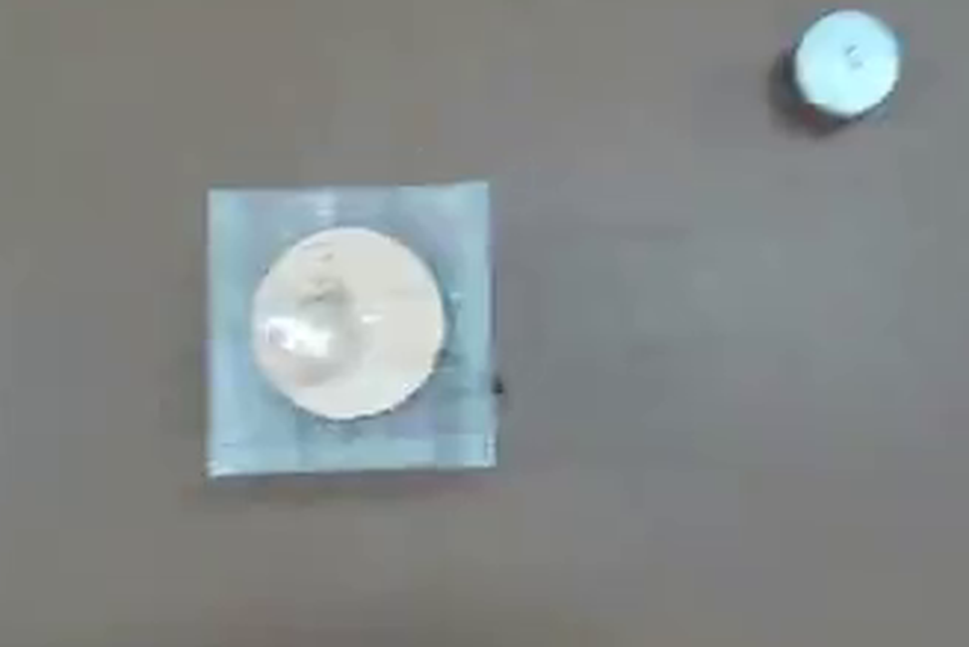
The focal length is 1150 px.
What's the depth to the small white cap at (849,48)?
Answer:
Approximately 589 mm
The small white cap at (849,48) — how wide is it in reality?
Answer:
Approximately 56 mm
